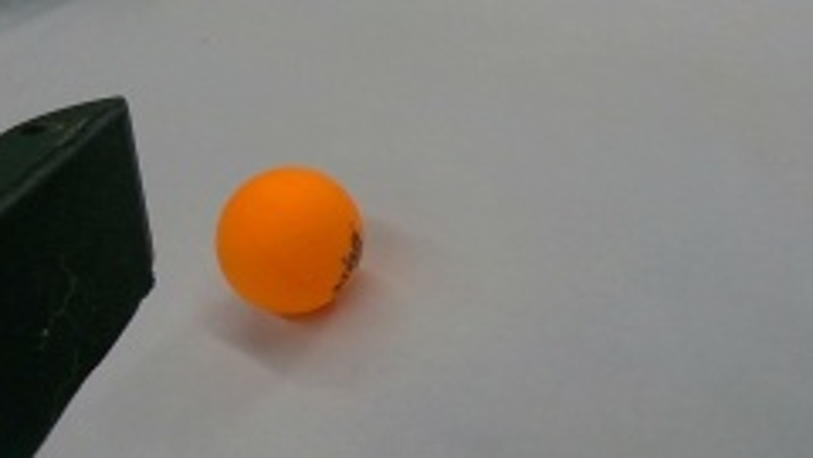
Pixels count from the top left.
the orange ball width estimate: 0.038 m
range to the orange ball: 0.192 m
